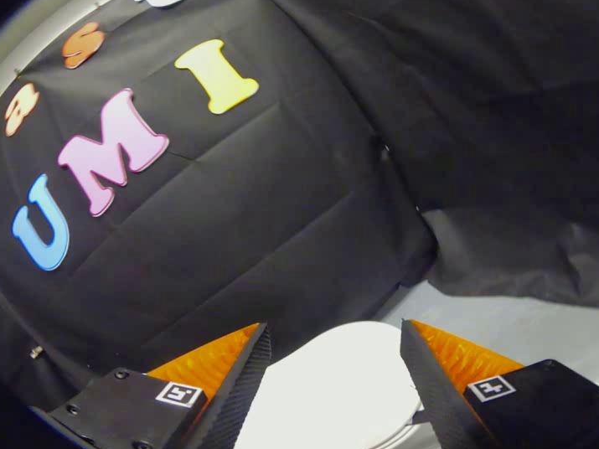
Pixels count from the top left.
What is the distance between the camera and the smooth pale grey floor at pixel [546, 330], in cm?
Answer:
39.6
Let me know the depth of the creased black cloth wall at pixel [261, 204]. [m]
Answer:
0.763
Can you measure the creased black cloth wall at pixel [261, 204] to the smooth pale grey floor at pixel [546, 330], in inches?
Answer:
33.2
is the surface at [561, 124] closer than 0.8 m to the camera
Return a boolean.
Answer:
True
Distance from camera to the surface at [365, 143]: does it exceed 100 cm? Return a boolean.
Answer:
False
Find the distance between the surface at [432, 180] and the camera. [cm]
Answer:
78.5
